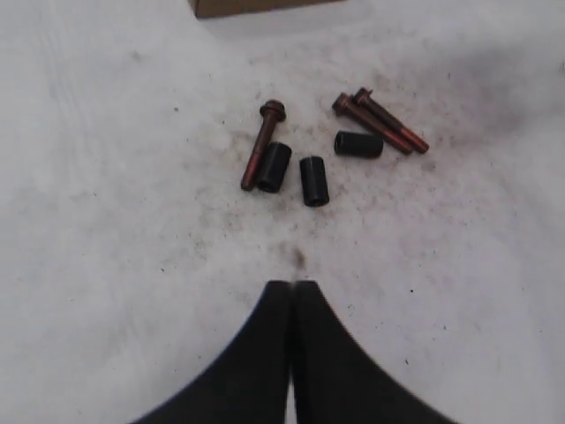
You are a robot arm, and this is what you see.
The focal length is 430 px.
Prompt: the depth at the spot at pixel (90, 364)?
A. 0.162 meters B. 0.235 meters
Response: B

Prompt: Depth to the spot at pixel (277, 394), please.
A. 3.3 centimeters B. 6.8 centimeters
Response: B

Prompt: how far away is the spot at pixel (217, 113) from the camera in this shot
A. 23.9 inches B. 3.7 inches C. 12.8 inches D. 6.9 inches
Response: C

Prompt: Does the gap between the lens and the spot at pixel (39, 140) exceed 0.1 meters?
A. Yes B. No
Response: A

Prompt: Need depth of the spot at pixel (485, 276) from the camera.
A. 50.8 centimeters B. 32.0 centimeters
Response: B

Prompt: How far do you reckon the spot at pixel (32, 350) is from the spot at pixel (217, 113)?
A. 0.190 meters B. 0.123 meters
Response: A

